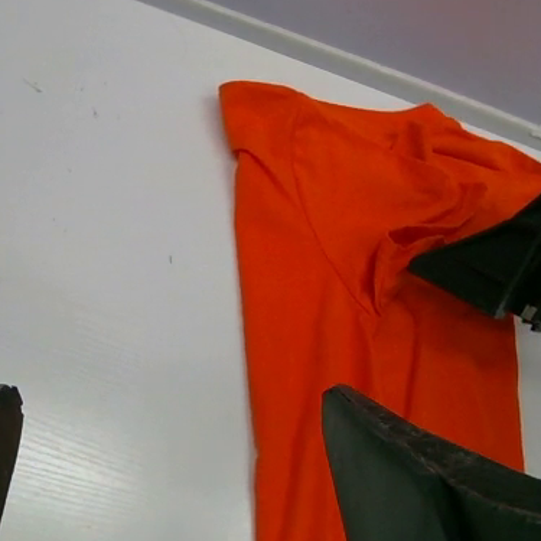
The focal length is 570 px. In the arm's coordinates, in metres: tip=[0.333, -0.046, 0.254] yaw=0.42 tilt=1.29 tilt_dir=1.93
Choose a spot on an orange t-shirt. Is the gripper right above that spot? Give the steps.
Orange t-shirt: pixel (345, 191)
Going straight down, the gripper lands at: (117, 499)
Gap right in the image ≈ 0.182 m
Gap up in the image ≈ 0.255 m
Image right, in the arm's axes = (cos(yaw), sin(yaw)) = (cos(0.42), sin(0.42)) = (0.913, 0.408)
Image up, in the arm's axes = (-sin(yaw), cos(yaw)) = (-0.408, 0.913)
Move = gap right × image right + gap up × image up = 0.182 × (0.913, 0.408) + 0.255 × (-0.408, 0.913) = (0.062, 0.307) m
Goal = tip + move = (0.333, -0.046) + (0.062, 0.307) = (0.395, 0.261) m
Distance to move = √(0.062² + 0.307²) = 0.313 m
Lined up (within 0.02 m)? 0.313 ≥ 0.02, so no
